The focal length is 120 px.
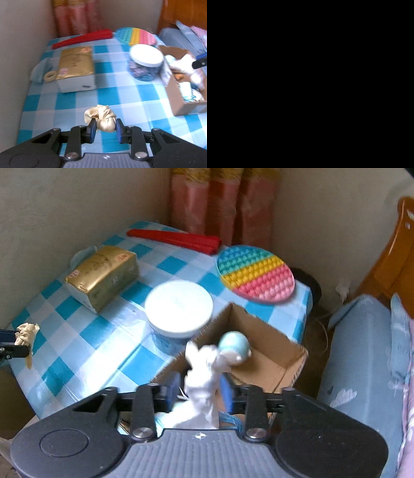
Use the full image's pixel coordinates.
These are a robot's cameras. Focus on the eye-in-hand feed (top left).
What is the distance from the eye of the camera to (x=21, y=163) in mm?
41

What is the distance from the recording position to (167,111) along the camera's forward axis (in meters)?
0.27

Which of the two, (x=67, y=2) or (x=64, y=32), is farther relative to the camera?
(x=64, y=32)

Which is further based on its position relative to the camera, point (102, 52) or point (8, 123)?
point (102, 52)

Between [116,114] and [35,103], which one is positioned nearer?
[116,114]

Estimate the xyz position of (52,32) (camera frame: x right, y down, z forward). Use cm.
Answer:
(-28.6, -29.3, 56.8)

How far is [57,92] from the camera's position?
0.32 meters

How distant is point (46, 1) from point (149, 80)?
1.981 feet

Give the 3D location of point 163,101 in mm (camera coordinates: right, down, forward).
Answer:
(166, 47, 289)

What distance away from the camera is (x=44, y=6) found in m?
0.42

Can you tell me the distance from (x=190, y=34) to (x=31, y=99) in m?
1.25

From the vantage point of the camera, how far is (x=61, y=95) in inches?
12.25

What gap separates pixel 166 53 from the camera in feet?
1.21

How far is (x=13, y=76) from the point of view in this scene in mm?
255

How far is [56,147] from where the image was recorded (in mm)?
69

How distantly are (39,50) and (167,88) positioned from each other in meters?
0.49

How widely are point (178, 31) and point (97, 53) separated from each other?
1.04 m
